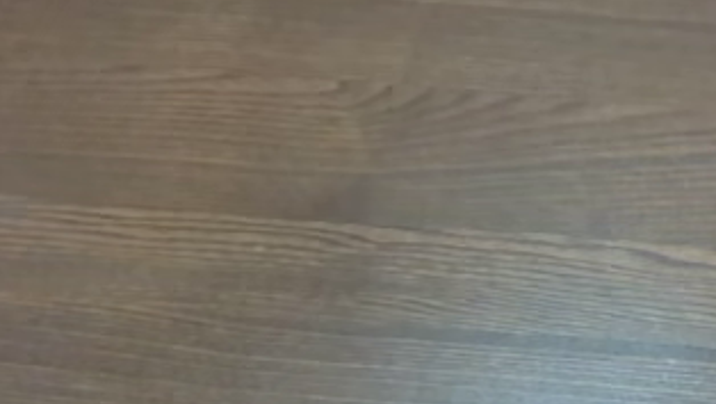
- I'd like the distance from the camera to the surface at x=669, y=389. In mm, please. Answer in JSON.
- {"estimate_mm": 422}
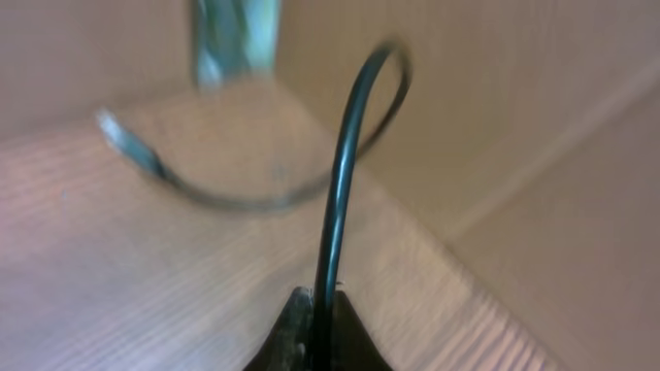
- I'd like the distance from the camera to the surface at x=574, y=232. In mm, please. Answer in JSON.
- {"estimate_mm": 175}
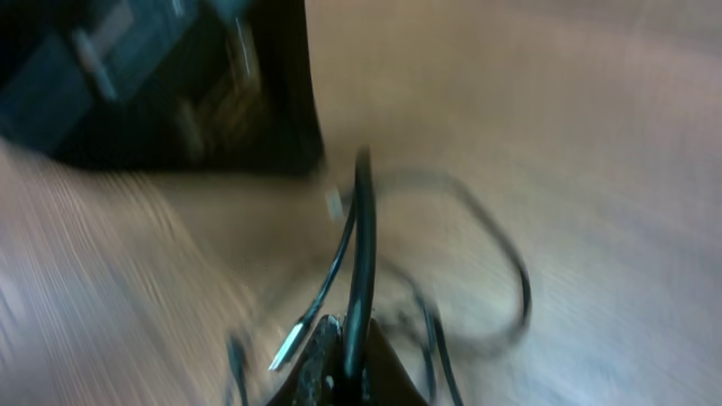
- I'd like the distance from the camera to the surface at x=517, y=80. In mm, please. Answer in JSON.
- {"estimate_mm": 306}
